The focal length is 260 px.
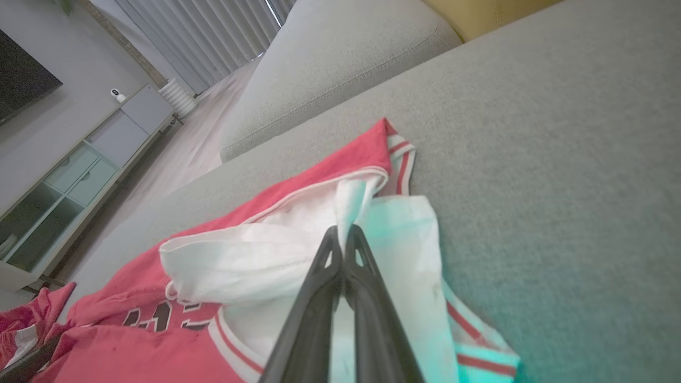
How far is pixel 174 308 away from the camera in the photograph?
203 mm

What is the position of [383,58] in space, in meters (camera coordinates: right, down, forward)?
(0.075, -0.270, 0.455)

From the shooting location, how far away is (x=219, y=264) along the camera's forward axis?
0.501 ft

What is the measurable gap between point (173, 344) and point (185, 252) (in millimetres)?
77

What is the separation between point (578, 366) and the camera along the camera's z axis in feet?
0.292

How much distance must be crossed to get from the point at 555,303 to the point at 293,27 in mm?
1136

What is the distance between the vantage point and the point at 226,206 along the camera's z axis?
0.913ft

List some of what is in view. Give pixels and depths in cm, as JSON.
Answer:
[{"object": "grey back cushion", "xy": [340, 64], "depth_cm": 49.2}, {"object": "pale cabinet", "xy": [69, 175], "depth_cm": 175.3}]

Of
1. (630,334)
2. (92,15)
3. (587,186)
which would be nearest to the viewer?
(630,334)

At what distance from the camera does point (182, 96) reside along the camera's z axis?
117.45 inches

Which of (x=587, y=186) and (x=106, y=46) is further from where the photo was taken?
(x=106, y=46)

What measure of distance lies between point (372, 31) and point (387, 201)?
1.638ft

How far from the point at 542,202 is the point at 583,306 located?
50mm

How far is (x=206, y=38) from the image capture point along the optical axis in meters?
3.149

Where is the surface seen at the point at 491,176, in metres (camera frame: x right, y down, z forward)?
(0.085, -0.020, 0.147)

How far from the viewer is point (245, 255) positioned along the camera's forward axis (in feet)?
0.491

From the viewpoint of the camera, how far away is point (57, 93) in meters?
2.063

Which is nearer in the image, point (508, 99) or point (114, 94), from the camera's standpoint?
point (508, 99)
